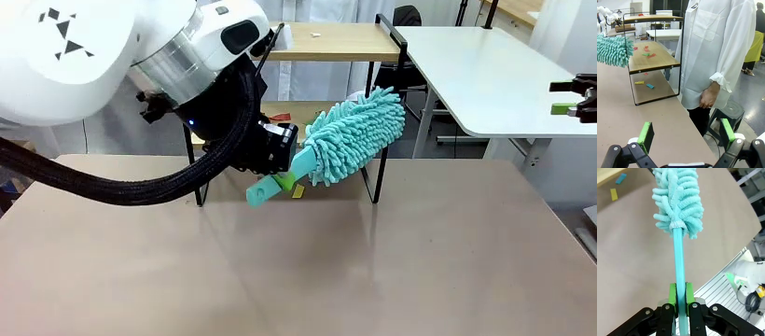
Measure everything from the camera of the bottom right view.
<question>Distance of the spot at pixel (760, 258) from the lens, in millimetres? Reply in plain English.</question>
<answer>The depth of the spot at pixel (760, 258) is 1893mm.</answer>
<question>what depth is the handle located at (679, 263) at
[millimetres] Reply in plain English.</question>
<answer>From where the picture was taken, the handle located at (679, 263) is about 130mm away.</answer>
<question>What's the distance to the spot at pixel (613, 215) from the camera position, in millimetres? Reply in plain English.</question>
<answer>The z-distance from the camera to the spot at pixel (613, 215) is 371mm.</answer>
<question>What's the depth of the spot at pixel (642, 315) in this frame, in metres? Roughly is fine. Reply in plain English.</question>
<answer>The distance from the camera to the spot at pixel (642, 315) is 0.09m.</answer>
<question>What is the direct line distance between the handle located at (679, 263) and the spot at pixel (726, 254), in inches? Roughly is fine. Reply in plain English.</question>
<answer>The distance from the handle located at (679, 263) to the spot at pixel (726, 254) is 16in.</answer>
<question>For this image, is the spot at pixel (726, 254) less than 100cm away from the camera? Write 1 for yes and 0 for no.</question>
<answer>1</answer>
